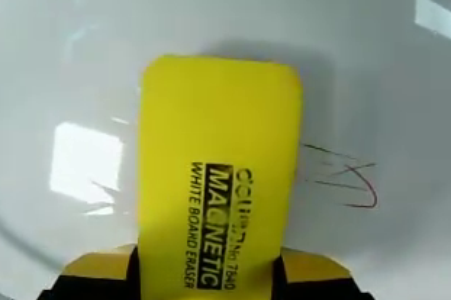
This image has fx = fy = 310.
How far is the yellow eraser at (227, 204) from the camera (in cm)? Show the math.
True span: about 4.5 cm
Edge pixels: (138, 197), (288, 209)
Span in pixels = sqrt((288 - 138)^2 + (209 - 197)^2) = 150 px
Depth = focal length * true span / span in pixels = 310 * 4.5 / 150 = 9.3 cm
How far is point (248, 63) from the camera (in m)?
0.09
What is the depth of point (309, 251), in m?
0.12
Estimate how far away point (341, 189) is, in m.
0.11
